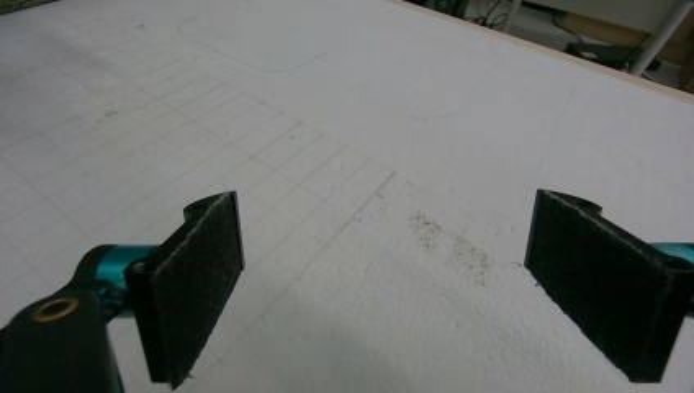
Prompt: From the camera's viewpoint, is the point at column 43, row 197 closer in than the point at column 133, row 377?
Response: No

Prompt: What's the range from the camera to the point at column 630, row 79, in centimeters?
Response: 34.8 centimeters

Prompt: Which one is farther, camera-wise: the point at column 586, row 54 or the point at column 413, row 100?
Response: The point at column 586, row 54

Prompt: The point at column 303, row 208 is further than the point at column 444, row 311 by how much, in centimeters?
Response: 3.5 centimeters

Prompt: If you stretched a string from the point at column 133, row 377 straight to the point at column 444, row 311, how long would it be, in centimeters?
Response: 13.2 centimeters

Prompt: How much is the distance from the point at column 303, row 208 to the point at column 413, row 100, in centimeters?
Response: 14.2 centimeters

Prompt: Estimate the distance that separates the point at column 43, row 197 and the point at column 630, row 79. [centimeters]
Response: 48.6 centimeters

